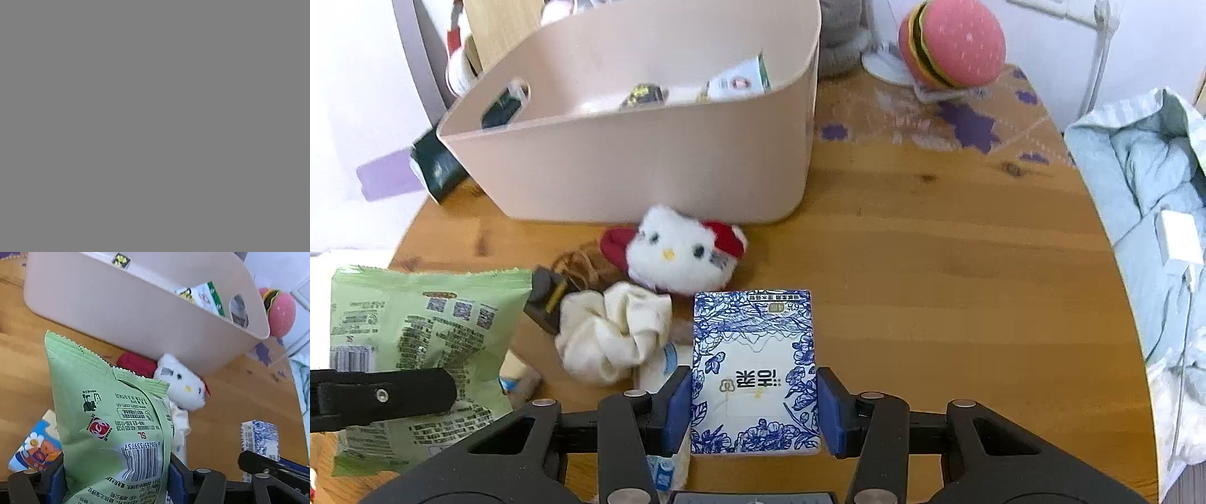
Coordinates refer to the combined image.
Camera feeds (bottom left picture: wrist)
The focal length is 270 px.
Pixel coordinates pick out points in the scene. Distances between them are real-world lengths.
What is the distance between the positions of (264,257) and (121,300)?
1.360 ft

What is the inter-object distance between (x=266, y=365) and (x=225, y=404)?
0.18 metres

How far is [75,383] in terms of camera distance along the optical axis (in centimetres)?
10.8

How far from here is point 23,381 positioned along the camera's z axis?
250 millimetres

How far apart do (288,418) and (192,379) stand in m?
0.28

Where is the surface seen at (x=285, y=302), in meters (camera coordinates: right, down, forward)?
(0.243, -0.140, 0.446)

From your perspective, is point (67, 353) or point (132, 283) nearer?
point (67, 353)

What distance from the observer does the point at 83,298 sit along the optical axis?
0.26 m

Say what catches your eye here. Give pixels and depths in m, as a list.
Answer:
- colourful cartoon pack [37, 450]: 0.204 m
- green snack bag [107, 424]: 0.109 m

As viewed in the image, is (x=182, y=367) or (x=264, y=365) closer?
(x=182, y=367)

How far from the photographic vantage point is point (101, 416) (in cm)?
10.9

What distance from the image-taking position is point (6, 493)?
0.08 m

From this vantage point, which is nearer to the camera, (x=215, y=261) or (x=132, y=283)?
(x=132, y=283)

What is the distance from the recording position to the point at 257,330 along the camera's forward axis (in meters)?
0.33

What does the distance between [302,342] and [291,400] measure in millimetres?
307

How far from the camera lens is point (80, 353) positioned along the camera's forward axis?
11.4 cm

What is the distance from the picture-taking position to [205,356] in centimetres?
31.9

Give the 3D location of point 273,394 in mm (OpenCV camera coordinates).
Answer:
(224, 27, 472)
